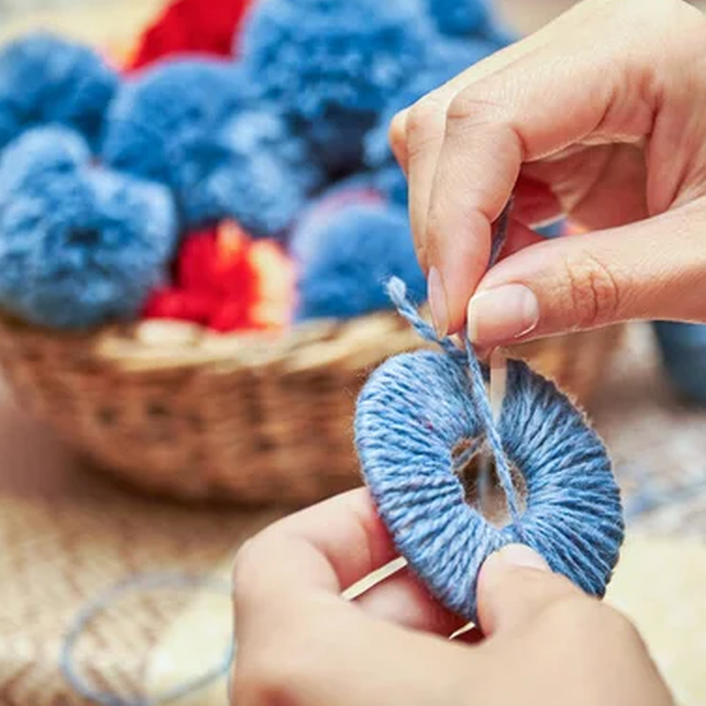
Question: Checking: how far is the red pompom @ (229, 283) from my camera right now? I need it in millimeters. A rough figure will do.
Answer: 530

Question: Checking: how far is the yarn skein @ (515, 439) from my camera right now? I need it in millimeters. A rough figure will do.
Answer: 367

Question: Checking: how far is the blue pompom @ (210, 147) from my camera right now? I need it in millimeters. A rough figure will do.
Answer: 553

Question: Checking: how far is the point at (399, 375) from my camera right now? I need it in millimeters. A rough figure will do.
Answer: 360

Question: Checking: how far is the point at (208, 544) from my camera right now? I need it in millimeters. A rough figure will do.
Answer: 525

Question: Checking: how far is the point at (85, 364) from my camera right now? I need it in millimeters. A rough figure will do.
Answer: 503

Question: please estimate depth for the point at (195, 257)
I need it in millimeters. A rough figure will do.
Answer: 539

